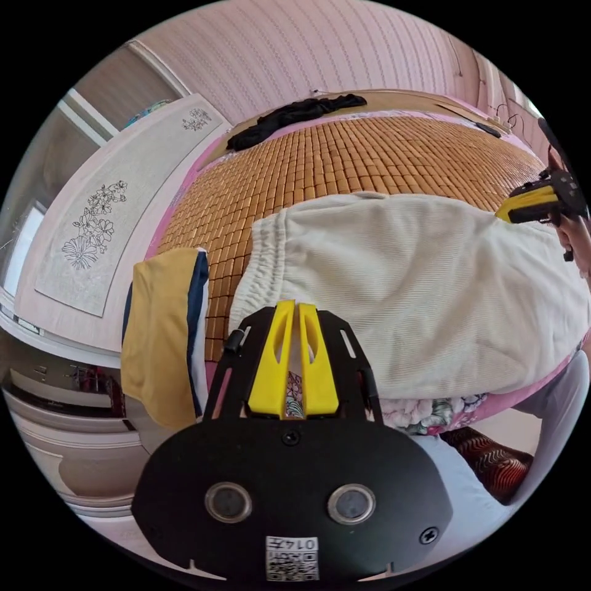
Of point column 154, row 281 and point column 357, row 276, the one sitting further away is point column 154, row 281.
The camera is separated from point column 419, row 205 by 19.2 centimeters.
Of point column 332, row 198 and point column 292, row 165, the one nearer the lens is point column 332, row 198.
In this image, the depth of point column 423, row 415 is roughly 18.4 centimeters.
From the lens, point column 177, row 316 is about 26.1 centimeters away.
